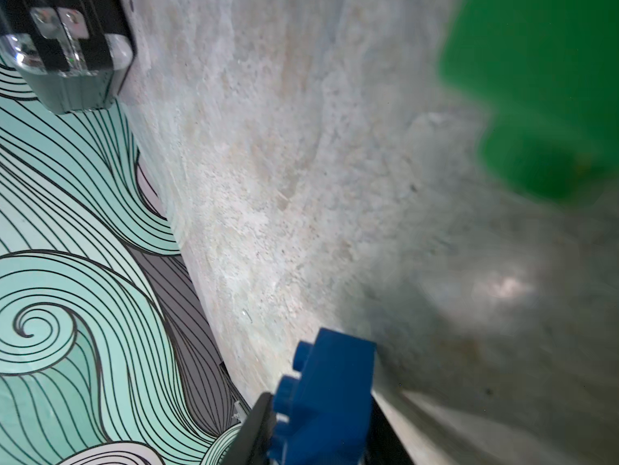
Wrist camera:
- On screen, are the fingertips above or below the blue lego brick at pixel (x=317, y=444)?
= above
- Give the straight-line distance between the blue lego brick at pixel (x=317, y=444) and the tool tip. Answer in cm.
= 2.4
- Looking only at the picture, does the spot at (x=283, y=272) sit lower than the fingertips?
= no
